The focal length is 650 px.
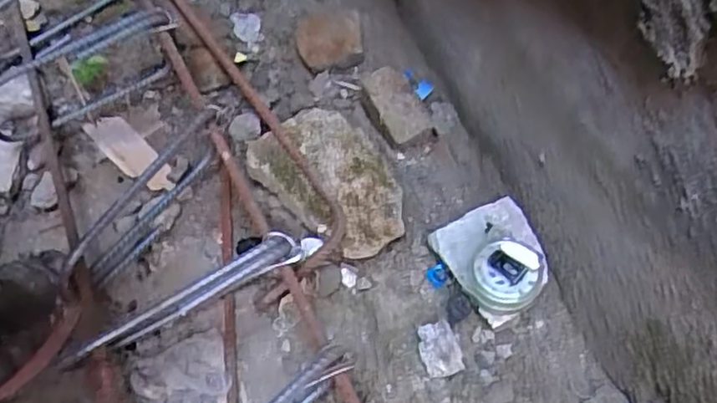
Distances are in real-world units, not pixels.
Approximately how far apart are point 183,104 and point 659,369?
555mm

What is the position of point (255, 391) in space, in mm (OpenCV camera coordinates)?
(-90, 167, 565)

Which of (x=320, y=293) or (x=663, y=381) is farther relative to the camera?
(x=320, y=293)

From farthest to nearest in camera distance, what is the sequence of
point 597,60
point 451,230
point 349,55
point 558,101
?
point 349,55
point 451,230
point 558,101
point 597,60

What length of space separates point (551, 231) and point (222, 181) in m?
0.340

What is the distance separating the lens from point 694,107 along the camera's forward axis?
38.0 centimetres

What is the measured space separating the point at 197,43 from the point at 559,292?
49.1cm

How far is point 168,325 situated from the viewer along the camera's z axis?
0.601 m

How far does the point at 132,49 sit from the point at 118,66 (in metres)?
0.029

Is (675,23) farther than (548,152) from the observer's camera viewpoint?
No

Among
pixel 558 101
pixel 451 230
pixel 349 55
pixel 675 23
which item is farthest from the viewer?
pixel 349 55

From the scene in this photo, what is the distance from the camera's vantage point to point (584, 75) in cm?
48.0

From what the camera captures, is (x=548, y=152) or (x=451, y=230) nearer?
(x=548, y=152)

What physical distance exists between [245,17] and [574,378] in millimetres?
557

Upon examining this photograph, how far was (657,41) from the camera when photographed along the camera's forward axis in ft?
1.198

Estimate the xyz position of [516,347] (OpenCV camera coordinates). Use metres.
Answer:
(0.141, 0.130, 0.574)

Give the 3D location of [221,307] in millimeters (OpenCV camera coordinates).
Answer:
(-129, 100, 610)

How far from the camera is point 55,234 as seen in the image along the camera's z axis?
66.6cm

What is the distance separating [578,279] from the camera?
0.559 meters

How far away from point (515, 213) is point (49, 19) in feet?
2.071

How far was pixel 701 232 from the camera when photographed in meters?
0.405

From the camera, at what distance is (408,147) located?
0.674 meters

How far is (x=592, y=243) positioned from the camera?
0.528m
